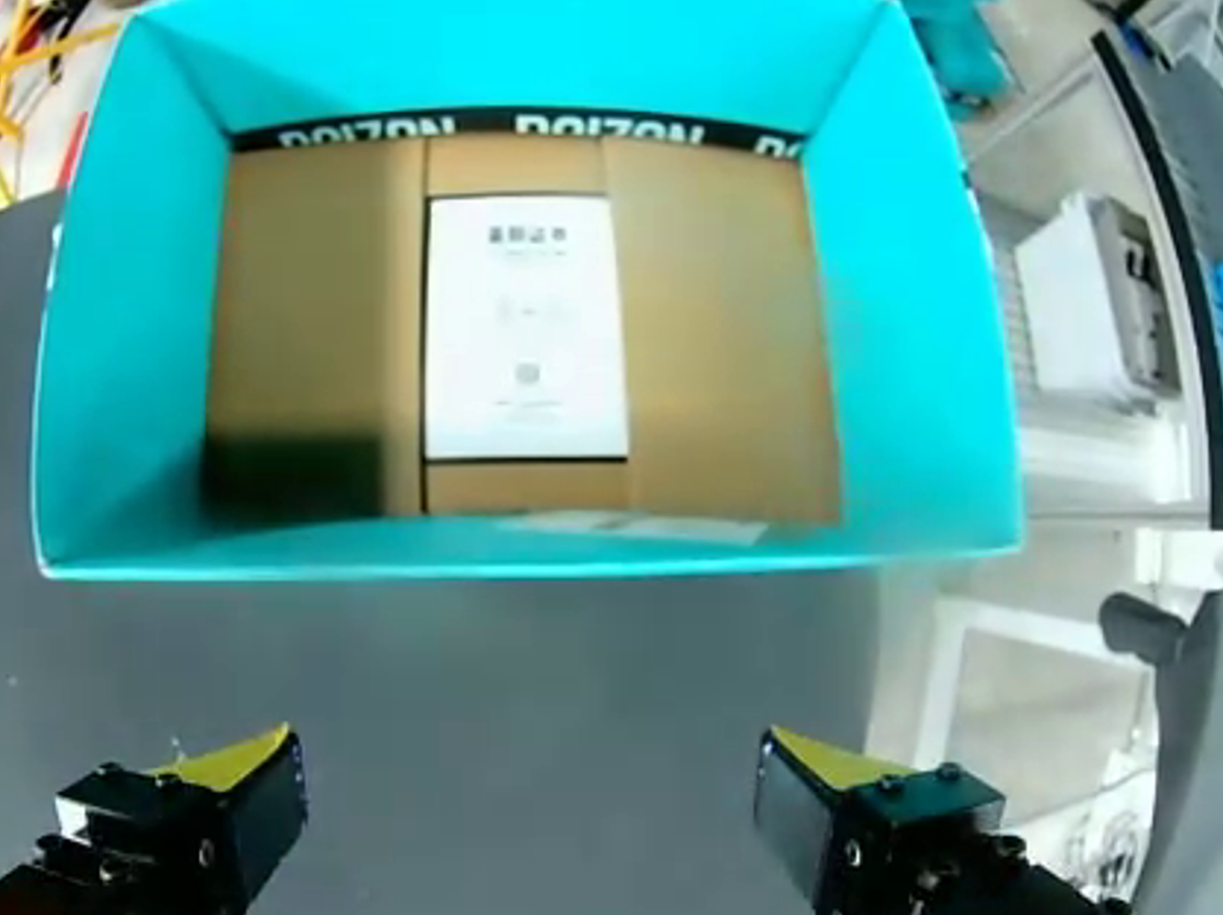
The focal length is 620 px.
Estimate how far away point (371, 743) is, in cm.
34.8
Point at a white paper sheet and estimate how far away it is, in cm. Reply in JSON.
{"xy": [523, 329], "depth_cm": 34.4}
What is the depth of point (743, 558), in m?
0.195
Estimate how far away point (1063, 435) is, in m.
1.016
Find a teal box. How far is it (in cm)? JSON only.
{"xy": [95, 271], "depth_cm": 21.4}
